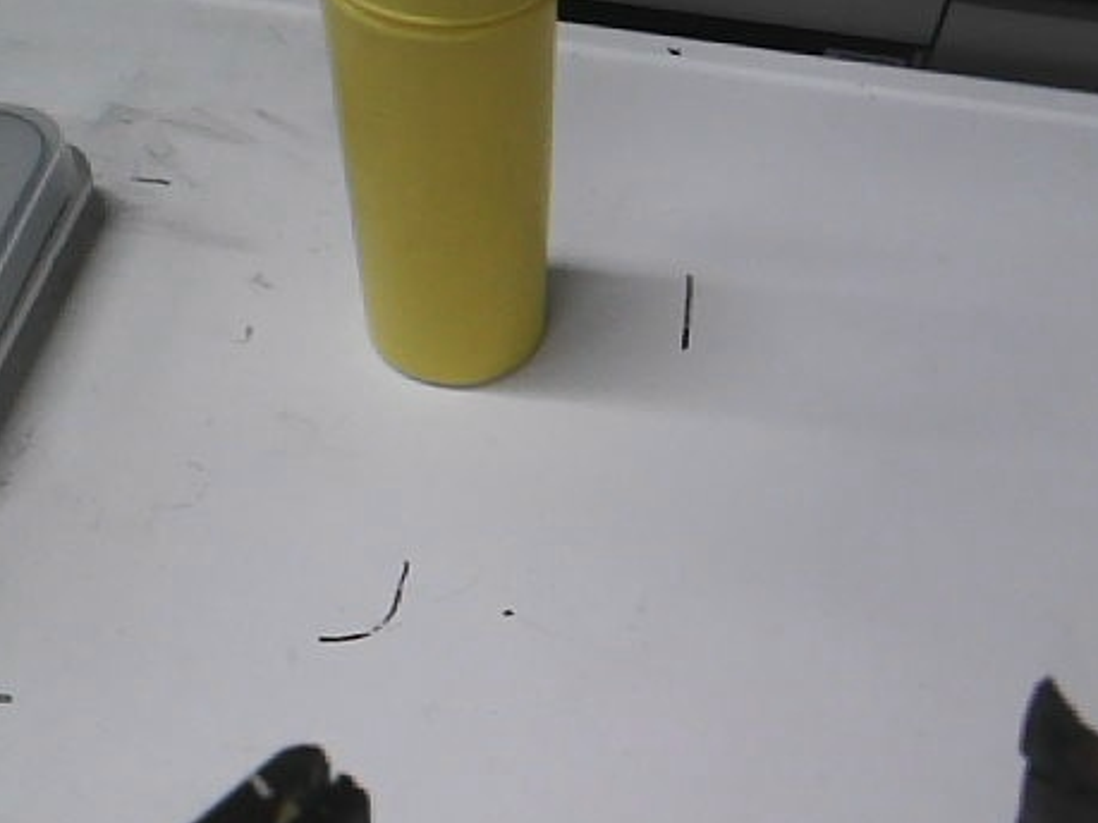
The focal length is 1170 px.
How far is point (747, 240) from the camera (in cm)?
47.4
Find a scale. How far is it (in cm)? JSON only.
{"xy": [3, 204], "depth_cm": 38.7}
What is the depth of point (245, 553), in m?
0.368
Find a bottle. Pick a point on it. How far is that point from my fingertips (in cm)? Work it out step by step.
Where the fingertips would meet: pixel (692, 821), depth ≈ 11.7 cm
Bottle: pixel (443, 37), depth ≈ 29.6 cm
Ahead = object depth - fingertip depth = 29.6 - 11.7 = 17.9 cm
Right of the fingertips ≈ -5.8 cm
Down from the fingertips ≈ -14.7 cm
Distance = sqrt(ahead^2 + right^2 + down^2) = sqrt(17.9^2 + (-5.8)^2 + (-14.7)^2) = 23.9 cm
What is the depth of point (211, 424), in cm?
39.3
